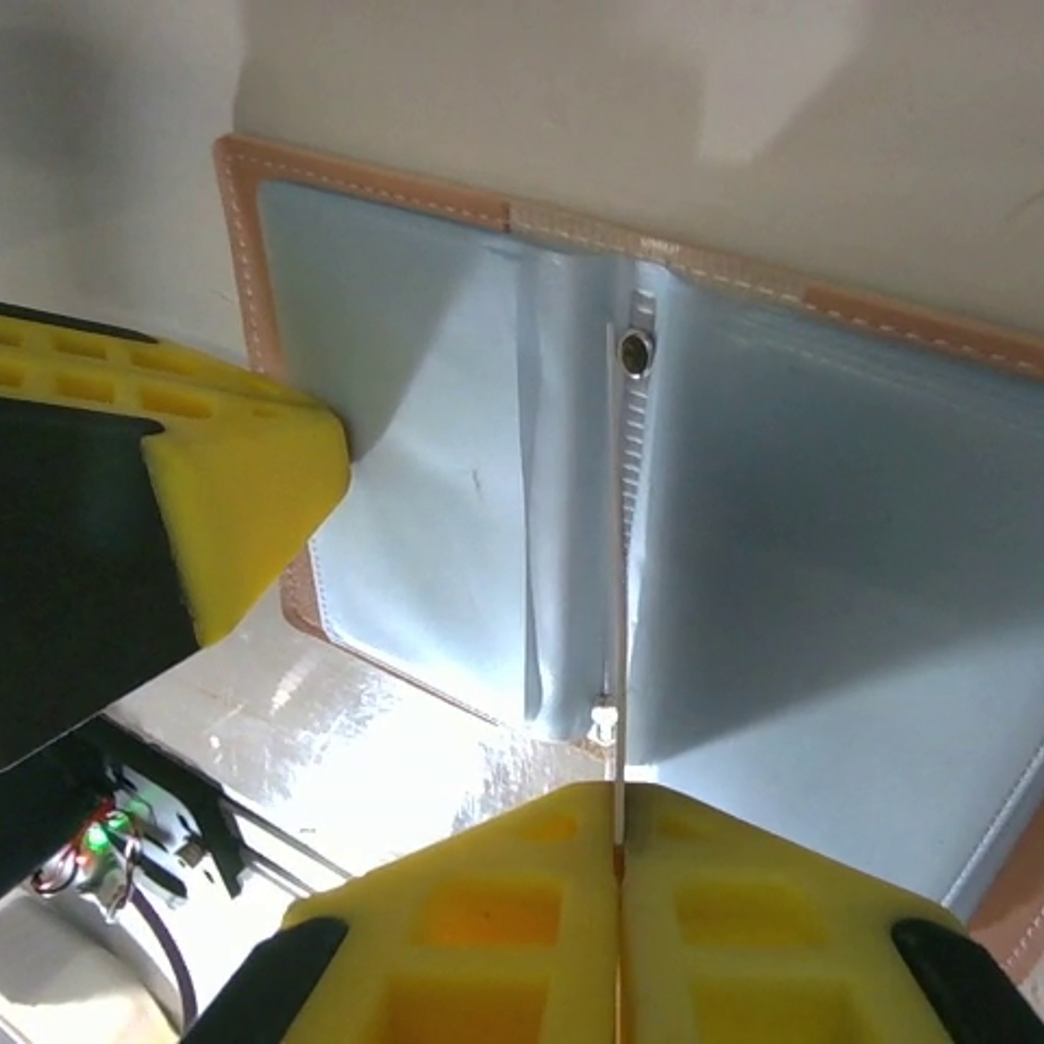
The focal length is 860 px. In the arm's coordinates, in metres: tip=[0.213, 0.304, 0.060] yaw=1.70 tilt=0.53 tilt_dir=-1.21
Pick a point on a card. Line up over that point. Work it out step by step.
Card: at (618, 588)
Where the gripper would land: (755, 630)
Error right in the image ≈ -0.022 m
Error up in the image ≈ -0.001 m
Image right, in the arm's axes = (cos(yaw), sin(yaw)) = (cos(1.70), sin(1.70)) = (-0.129, 0.992)
Image up, in the arm's axes = (-sin(yaw), cos(yaw)) = (-0.992, -0.129)
Move = error right × image right + error up × image up = -0.022 × (-0.129, 0.992) + (-0.001) × (-0.992, -0.129) = (0.004, -0.022) m
Goal = tip + move = (0.213, 0.304) + (0.004, -0.022) = (0.217, 0.282) m
Length of the move = √(0.004² + (-0.022)²) = 0.022 m
Lined up already (within 0.02 m)? 0.022 ≥ 0.02, so no
